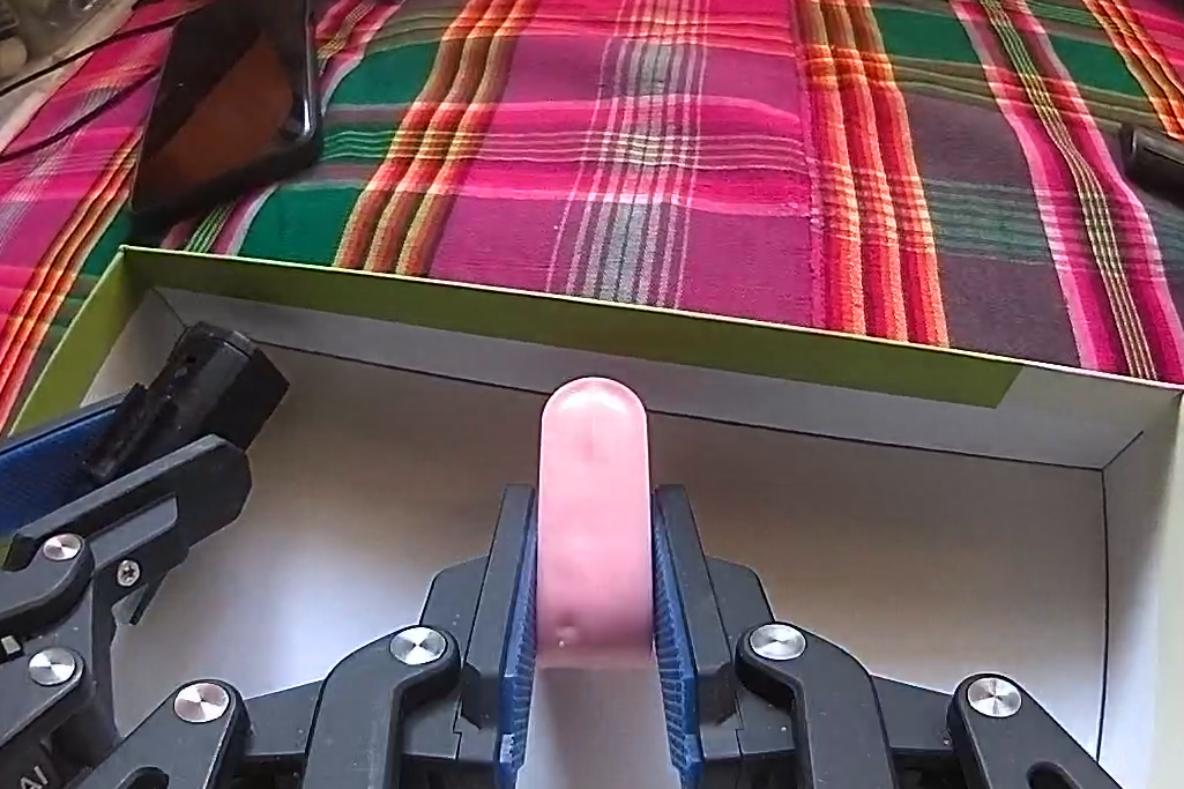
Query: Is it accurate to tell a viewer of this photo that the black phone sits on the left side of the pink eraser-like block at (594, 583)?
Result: Yes.
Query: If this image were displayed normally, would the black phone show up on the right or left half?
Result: Left.
